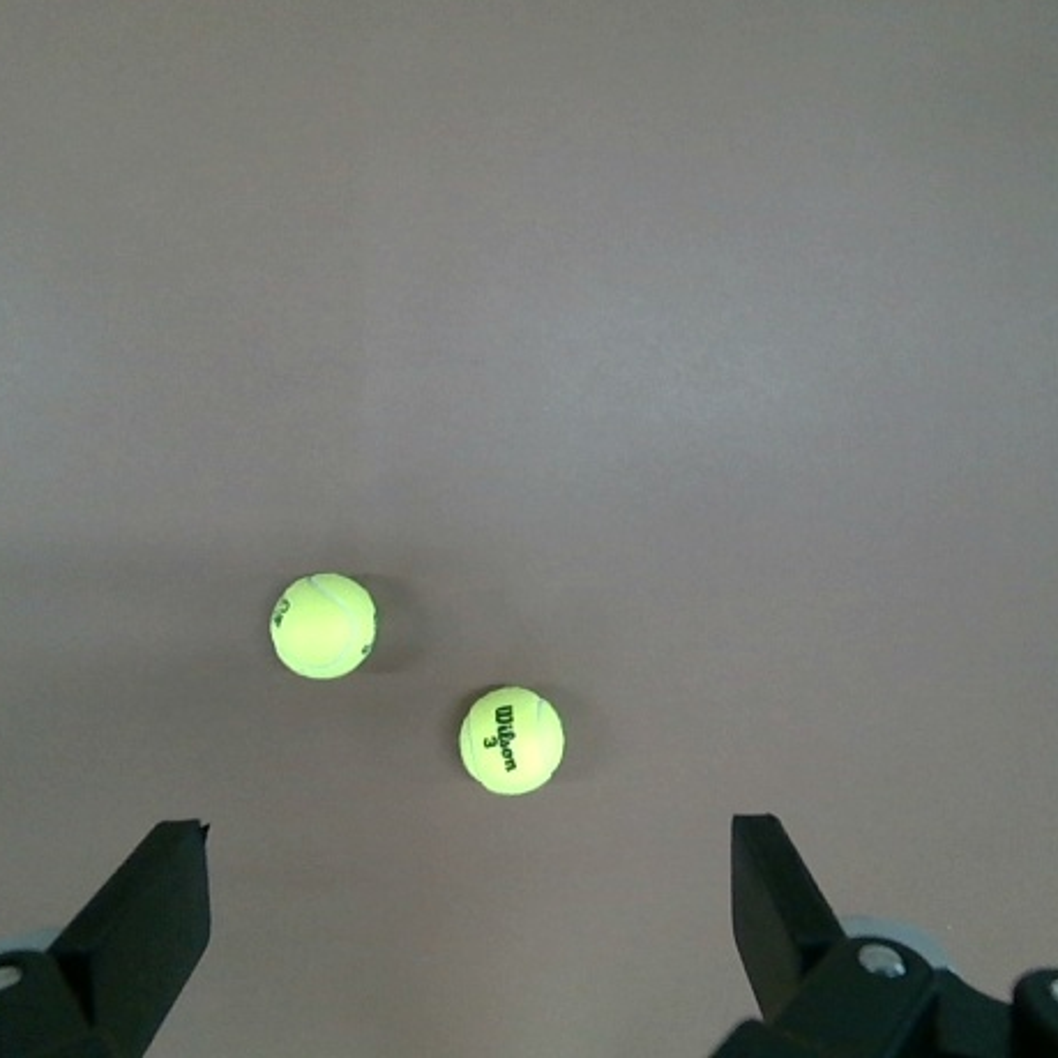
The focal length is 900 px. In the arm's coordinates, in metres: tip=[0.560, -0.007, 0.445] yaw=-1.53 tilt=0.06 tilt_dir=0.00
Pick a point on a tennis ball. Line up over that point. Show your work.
Tennis ball: at (510, 729)
Where the gripper would land: (505, 557)
Offset right in the picture ≈ 0.003 m
Offset up in the picture ≈ -0.104 m
Picture right, in the arm's axes = (cos(yaw), sin(yaw)) = (cos(-1.53), sin(-1.53)) = (0.041, -0.999)
Picture up, in the arm's axes = (-sin(yaw), cos(yaw)) = (0.999, 0.041)
Move = offset right × picture right + offset up × picture up = 0.003 × (0.041, -0.999) + (-0.104) × (0.999, 0.041) = (-0.104, -0.007) m
New position = tip + move = (0.560, -0.007) + (-0.104, -0.007) = (0.456, -0.014) m
Distance to move = √((-0.104)² + (-0.007)²) = 0.104 m
Lined up to begin with (within 0.02 m)? 0.104 ≥ 0.02, so no
